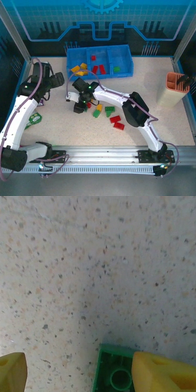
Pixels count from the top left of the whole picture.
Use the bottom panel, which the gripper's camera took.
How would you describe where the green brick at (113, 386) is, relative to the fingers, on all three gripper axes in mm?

Right by 22 mm, then down by 40 mm, then forward by 18 mm

